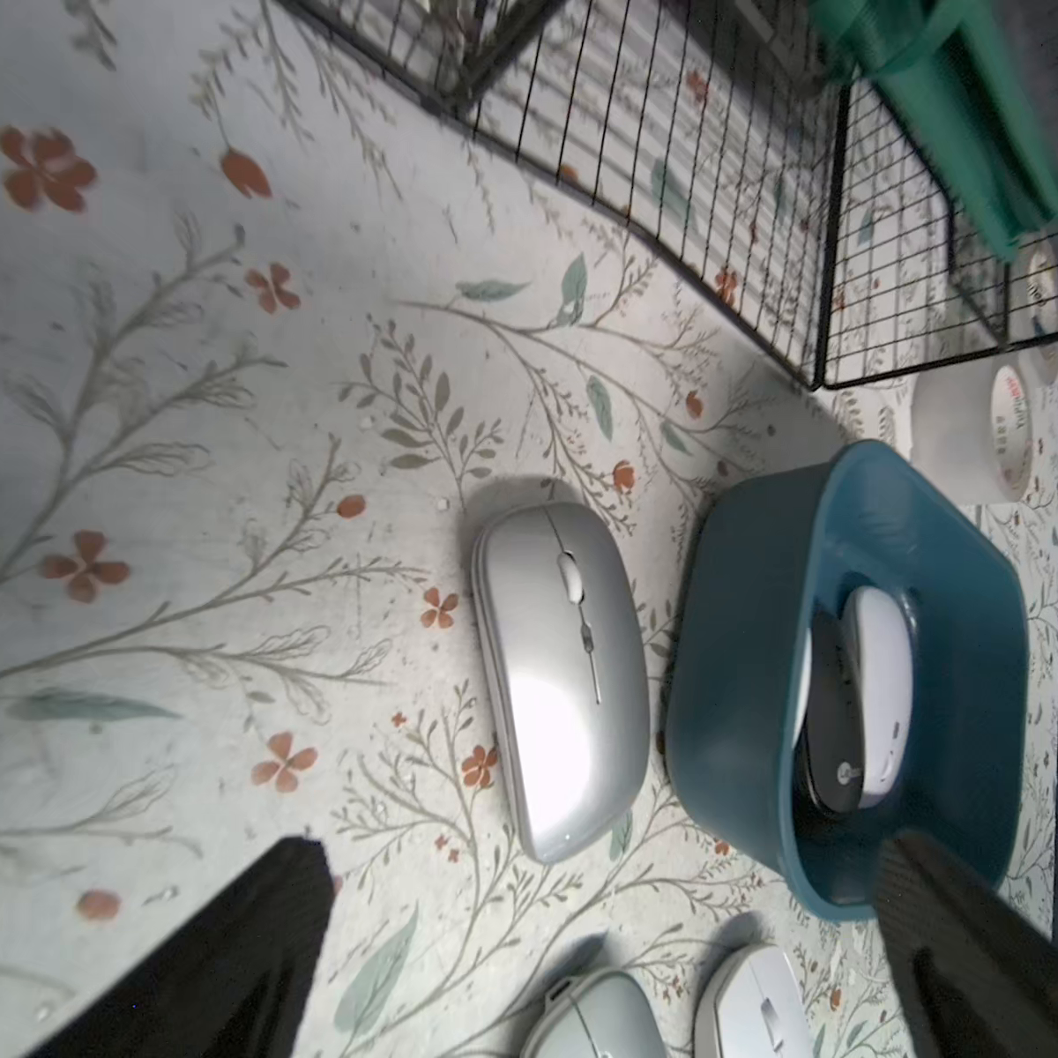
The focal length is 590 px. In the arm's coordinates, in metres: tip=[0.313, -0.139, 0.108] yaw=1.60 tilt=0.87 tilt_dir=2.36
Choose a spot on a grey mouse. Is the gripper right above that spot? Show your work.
Grey mouse: pixel (552, 589)
Going straight down, the gripper lands at: (374, 742)
Gap right in the picture ≈ 0.045 m
Gap up in the picture ≈ 0.040 m
Picture right, in the arm's axes = (cos(yaw), sin(yaw)) = (cos(1.60), sin(1.60)) = (-0.029, 1.000)
Picture up, in the arm's axes = (-sin(yaw), cos(yaw)) = (-1.000, -0.029)
Move = gap right * picture right + gap up * picture up = 0.045 * (-0.029, 1.000) + 0.040 * (-1.000, -0.029) = (-0.041, 0.044) m
Target = tip + move = (0.313, -0.139) + (-0.041, 0.044) = (0.272, -0.095) m
Distance to move = sqrt((-0.041)^2 + 0.044^2) = 0.060 m
Lined up (within 0.02 m)? 0.060 >= 0.02, so no
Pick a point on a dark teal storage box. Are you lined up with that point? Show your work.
Dark teal storage box: pixel (845, 523)
Going straight down, the gripper lands at: (374, 742)
Gap right in the picture ≈ 0.229 m
Gap up in the picture ≈ 0.069 m
Picture right, in the arm's axes = (cos(yaw), sin(yaw)) = (cos(1.60), sin(1.60)) = (-0.029, 1.000)
Picture up, in the arm's axes = (-sin(yaw), cos(yaw)) = (-1.000, -0.029)
Move = gap right * picture right + gap up * picture up = 0.229 * (-0.029, 1.000) + 0.069 * (-1.000, -0.029) = (-0.076, 0.227) m
Target = tip + move = (0.313, -0.139) + (-0.076, 0.227) = (0.237, 0.088) m
Distance to move = sqrt((-0.076)^2 + 0.227^2) = 0.239 m
Lined up (within 0.02 m)? 0.239 >= 0.02, so no
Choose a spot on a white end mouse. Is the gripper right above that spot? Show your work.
White end mouse: pixel (751, 1016)
Going straight down, the gripper lands at: (374, 742)
Gap right in the picture ≈ 0.152 m
Gap up in the picture ≈ -0.125 m
Picture right, in the arm's axes = (cos(yaw), sin(yaw)) = (cos(1.60), sin(1.60)) = (-0.029, 1.000)
Picture up, in the arm's axes = (-sin(yaw), cos(yaw)) = (-1.000, -0.029)
Move = gap right * picture right + gap up * picture up = 0.152 * (-0.029, 1.000) + (-0.125) * (-1.000, -0.029) = (0.121, 0.156) m
Target = tip + move = (0.313, -0.139) + (0.121, 0.156) = (0.434, 0.017) m
Distance to move = sqrt(0.121^2 + 0.156^2) = 0.197 m
Lined up (within 0.02 m)? 0.197 >= 0.02, so no
